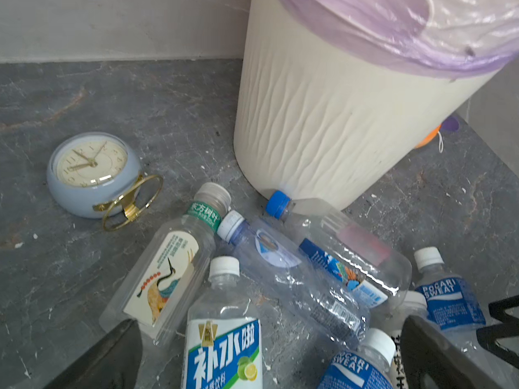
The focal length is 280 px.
Counting the alarm clock at (92, 175) and the green-white labelled bottle at (224, 371), how many lie further left in the image than the green-white labelled bottle at (224, 371): one or none? One.
From the camera's spot, on which side of the green-white labelled bottle at (224, 371) should I tell someone to look for the alarm clock at (92, 175), right or left? Left.
